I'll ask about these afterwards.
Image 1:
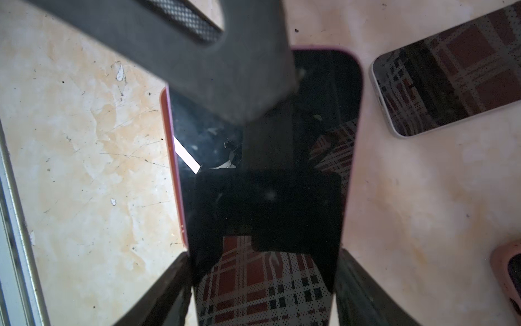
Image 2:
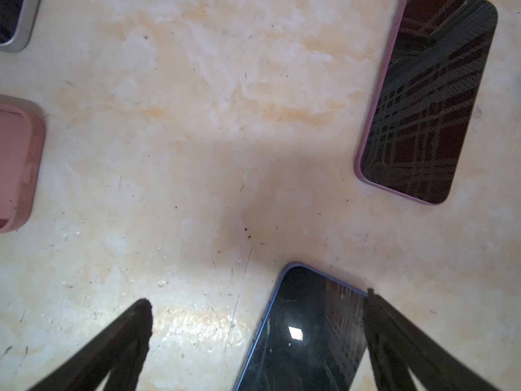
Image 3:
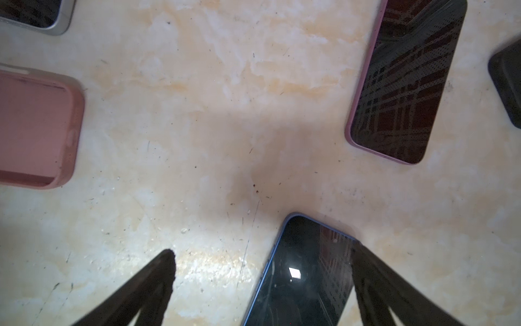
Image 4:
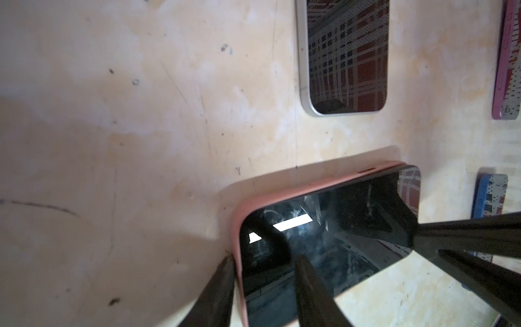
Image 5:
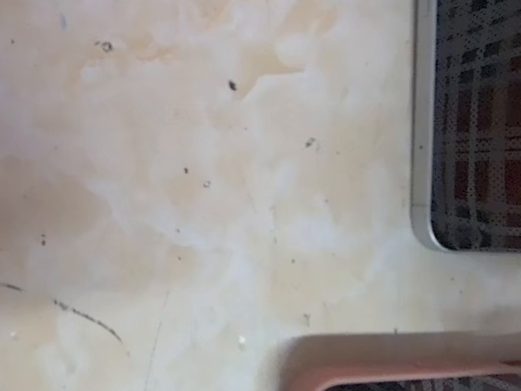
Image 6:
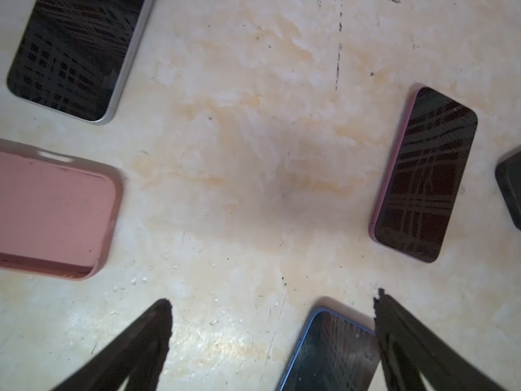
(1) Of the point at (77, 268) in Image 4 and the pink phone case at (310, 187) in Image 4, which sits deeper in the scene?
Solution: The more distant is the pink phone case at (310, 187) in Image 4.
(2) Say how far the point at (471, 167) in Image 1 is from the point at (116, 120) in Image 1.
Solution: Somewhere around 13.1 inches.
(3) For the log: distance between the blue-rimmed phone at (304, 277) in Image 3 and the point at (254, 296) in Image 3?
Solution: They're about 1.8 inches apart.
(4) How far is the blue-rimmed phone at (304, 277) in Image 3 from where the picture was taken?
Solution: Looks like 5.6 inches.
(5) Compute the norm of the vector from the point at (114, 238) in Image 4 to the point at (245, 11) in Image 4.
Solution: About 4.4 inches.
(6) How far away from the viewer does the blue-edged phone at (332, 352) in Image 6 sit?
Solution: Approximately 7.0 inches.
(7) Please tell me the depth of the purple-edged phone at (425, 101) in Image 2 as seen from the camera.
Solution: Around 6.2 inches.
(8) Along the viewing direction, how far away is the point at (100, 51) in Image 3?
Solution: Its depth is about 5.6 inches.
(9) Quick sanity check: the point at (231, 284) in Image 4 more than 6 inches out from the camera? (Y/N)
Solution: N
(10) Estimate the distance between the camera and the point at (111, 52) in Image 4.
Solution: The point at (111, 52) in Image 4 sits about 2.8 inches away.
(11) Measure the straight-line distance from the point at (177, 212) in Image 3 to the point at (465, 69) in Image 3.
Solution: Just about 11.2 inches.
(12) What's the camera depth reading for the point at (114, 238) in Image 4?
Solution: The point at (114, 238) in Image 4 sits about 3.0 inches away.
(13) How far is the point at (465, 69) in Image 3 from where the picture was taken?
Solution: About 6.7 inches.
